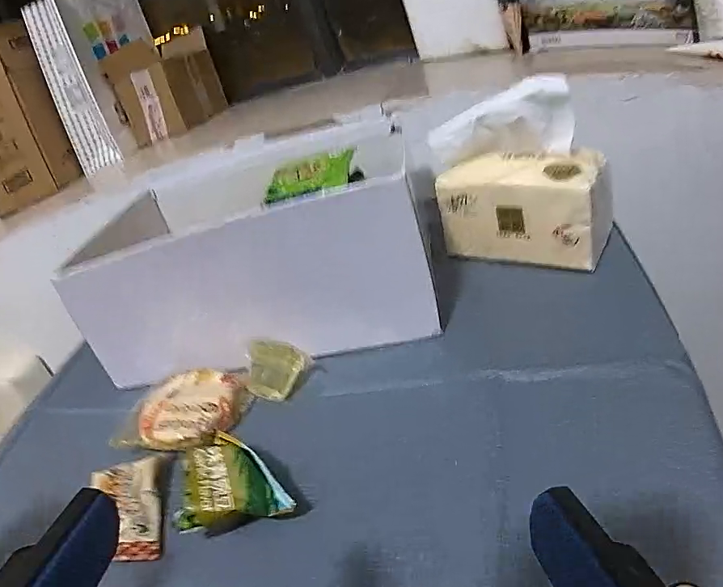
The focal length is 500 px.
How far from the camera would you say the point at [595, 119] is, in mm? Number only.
469
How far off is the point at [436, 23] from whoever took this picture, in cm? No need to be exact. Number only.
77
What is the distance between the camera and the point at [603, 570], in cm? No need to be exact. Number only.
7
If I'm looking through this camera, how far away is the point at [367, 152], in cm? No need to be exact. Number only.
48
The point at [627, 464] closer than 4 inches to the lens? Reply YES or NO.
NO.
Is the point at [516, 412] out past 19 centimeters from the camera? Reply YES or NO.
YES.
